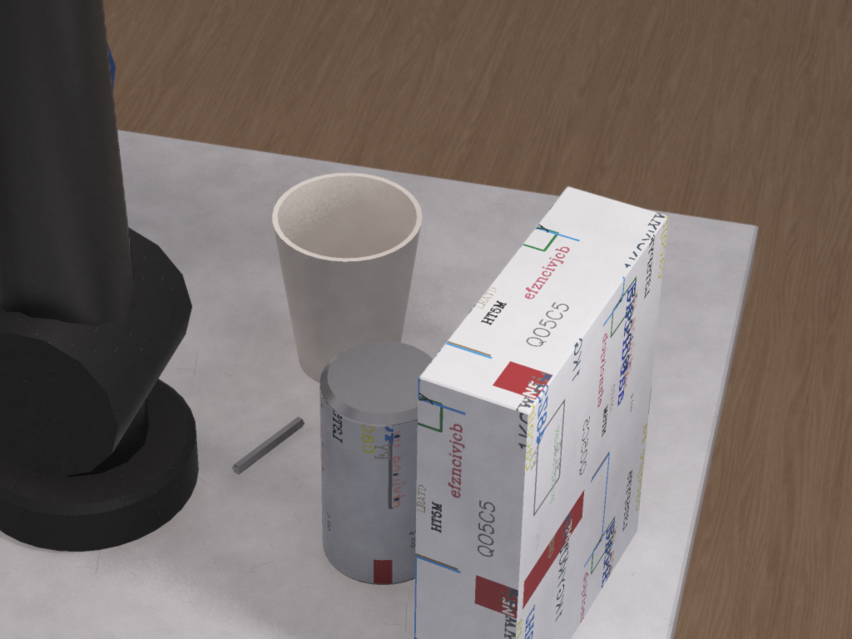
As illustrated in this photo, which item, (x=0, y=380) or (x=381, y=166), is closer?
(x=0, y=380)

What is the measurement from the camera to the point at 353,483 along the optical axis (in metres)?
1.197

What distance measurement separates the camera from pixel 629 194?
2775 mm

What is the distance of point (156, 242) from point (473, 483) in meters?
0.472

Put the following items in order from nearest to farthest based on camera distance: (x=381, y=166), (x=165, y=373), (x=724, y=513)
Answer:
1. (x=165, y=373)
2. (x=724, y=513)
3. (x=381, y=166)

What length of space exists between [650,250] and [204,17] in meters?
2.019

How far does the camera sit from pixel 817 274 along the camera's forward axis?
2.657 metres

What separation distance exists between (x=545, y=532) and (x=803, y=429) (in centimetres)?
138.2

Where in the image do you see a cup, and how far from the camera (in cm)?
(345, 286), 130.8 cm

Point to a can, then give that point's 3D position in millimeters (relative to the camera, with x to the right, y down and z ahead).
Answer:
(370,460), at (-28, 72, 1183)

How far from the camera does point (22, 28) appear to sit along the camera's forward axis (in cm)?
108.0

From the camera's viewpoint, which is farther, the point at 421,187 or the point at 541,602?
the point at 421,187

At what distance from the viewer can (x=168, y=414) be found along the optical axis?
1296mm

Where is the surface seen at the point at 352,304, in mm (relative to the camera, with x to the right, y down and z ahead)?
(-42, -9, 1319)

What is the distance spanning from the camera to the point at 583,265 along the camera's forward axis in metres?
1.110

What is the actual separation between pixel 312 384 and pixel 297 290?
0.233ft

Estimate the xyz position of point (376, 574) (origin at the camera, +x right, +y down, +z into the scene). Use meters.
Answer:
(-0.026, 0.136, 1.233)

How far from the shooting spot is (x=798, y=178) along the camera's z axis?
280.6 cm

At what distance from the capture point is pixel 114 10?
3086 mm
